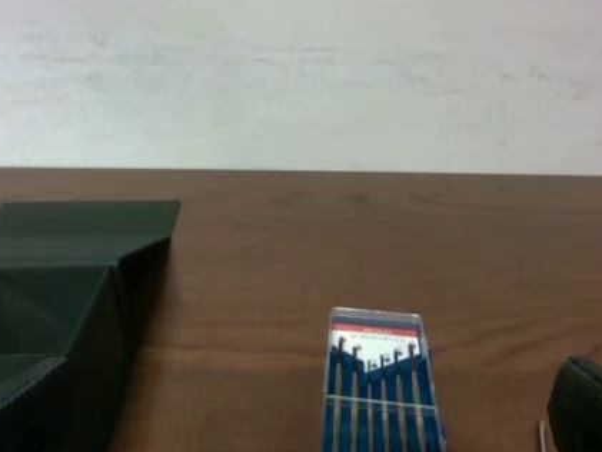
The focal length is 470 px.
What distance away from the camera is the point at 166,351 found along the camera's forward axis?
1.095 ft

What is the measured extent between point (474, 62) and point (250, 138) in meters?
0.276

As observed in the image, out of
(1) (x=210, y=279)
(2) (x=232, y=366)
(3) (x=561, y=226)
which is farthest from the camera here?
(3) (x=561, y=226)

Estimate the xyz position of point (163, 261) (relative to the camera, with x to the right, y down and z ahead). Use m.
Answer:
(-0.128, 0.033, 0.432)

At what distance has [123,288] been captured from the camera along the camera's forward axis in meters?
0.298

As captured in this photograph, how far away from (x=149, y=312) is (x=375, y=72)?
0.365 metres

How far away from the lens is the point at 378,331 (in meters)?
0.357

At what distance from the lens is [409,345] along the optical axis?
13.48 inches

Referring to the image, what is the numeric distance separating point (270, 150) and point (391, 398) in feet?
1.214

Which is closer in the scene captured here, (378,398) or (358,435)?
(358,435)

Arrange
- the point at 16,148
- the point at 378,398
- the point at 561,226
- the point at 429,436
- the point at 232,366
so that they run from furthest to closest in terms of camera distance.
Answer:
the point at 16,148 → the point at 561,226 → the point at 232,366 → the point at 378,398 → the point at 429,436

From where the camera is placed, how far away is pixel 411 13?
1.671 ft

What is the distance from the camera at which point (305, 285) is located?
16.07 inches

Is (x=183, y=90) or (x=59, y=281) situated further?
(x=183, y=90)

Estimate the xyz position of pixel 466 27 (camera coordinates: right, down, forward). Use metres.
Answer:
(0.185, -0.220, 0.518)

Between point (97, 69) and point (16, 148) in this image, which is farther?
point (16, 148)

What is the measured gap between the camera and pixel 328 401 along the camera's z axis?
288 mm

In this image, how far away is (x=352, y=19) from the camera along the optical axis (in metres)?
0.510

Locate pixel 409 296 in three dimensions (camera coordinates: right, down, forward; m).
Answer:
(0.093, 0.061, 0.399)

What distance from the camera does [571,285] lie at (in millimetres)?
421

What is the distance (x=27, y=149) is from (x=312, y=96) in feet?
1.191

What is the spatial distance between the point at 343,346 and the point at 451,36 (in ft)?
1.241

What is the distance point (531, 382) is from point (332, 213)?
0.876ft
